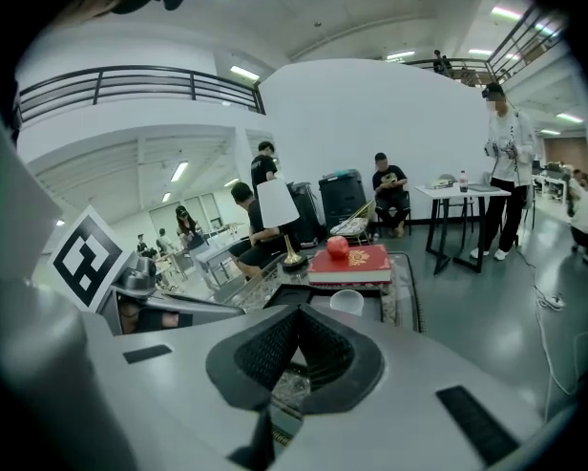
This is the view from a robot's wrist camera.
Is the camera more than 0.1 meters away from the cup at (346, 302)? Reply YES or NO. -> YES
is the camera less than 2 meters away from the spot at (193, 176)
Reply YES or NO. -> NO
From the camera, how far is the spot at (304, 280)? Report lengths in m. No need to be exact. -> 0.5
